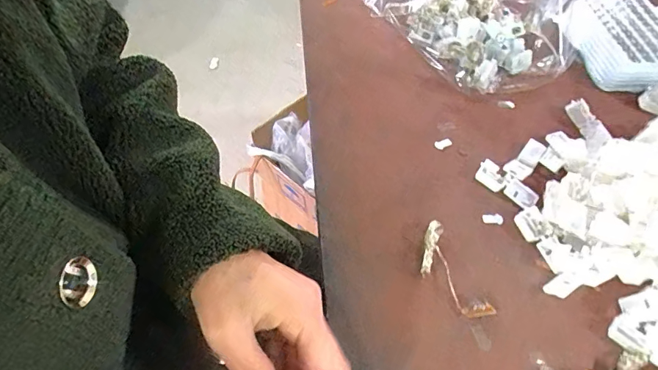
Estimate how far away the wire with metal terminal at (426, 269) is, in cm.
33.9
